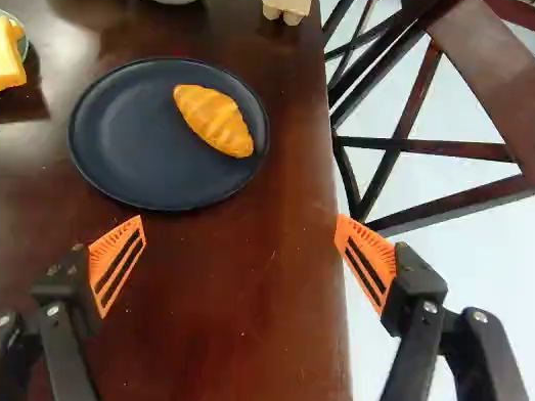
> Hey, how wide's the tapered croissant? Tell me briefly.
Width-wise, the tapered croissant comes in at 2.6 inches.
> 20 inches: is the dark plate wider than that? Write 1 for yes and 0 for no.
0
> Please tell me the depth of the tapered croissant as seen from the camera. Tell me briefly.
Relative to the camera, the tapered croissant sits at a depth of 12.0 inches.
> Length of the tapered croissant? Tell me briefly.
In real life, the tapered croissant is about 5.2 inches long.
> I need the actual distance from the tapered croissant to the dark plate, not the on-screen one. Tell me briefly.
The estimated distance from the dark plate to the tapered croissant is 4.4 inches.
